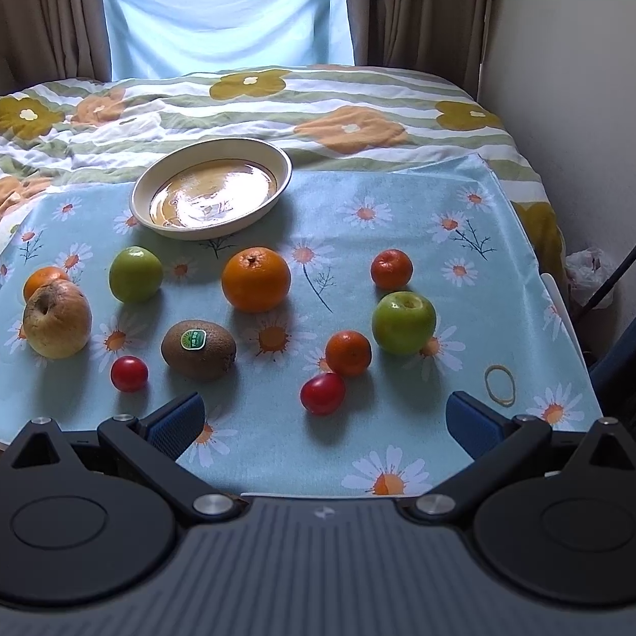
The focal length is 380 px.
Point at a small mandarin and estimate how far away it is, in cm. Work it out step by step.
Position in the image: (347, 352)
Edges: (325, 353), (371, 353)
Apparent span = 371 − 325 = 46 px
Real span ≈ 3.6 cm
Depth = focal length × real span ÷ apparent span = 380 × 3.6 ÷ 46 = 29.7 cm
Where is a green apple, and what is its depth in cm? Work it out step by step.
Position in the image: (402, 322)
Edges: (371, 323), (436, 323)
Apparent span = 436 − 371 = 65 px
Real span ≈ 5.1 cm
Depth = focal length × real span ÷ apparent span = 380 × 5.1 ÷ 65 = 29.8 cm
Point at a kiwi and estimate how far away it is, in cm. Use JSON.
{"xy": [199, 349], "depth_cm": 27.8}
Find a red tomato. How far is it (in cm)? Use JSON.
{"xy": [323, 393], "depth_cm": 27.2}
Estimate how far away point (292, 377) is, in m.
0.303
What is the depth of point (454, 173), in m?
0.495
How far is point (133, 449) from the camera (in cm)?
7.2
